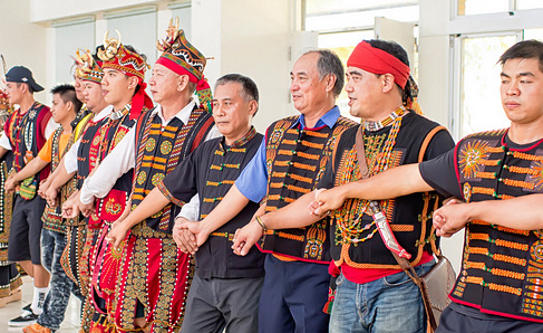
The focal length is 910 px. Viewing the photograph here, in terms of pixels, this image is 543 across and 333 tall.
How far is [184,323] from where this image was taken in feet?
12.8

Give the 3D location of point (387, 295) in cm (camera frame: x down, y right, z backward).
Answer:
(43, 39, -307)

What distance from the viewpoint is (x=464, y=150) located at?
2844 millimetres

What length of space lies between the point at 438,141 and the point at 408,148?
10 cm

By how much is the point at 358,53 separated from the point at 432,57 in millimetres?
4580

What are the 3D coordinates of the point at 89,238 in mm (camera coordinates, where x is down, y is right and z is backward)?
(392, -991, -4900)

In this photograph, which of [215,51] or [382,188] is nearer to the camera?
[382,188]

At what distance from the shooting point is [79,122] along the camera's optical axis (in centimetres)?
573

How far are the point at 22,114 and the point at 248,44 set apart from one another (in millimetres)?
2669

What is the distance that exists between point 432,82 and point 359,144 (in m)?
4.56

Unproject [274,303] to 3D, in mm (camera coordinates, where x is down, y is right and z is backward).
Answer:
(526, 12, -3498)

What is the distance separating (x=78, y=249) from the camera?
5239 millimetres

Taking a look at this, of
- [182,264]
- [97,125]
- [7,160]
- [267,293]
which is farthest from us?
[7,160]

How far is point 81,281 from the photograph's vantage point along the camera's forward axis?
501cm

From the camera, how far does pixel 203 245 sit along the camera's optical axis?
3.80 metres

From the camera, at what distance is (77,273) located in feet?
17.4

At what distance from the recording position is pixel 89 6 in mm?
11415

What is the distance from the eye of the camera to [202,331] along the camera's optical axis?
385cm

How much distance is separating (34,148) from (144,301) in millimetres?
2591

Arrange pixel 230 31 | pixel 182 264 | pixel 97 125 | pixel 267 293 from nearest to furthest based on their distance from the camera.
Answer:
1. pixel 267 293
2. pixel 182 264
3. pixel 97 125
4. pixel 230 31

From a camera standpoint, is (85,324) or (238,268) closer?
(238,268)

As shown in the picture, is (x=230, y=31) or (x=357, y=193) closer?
(x=357, y=193)

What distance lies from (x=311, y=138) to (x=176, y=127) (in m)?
0.94
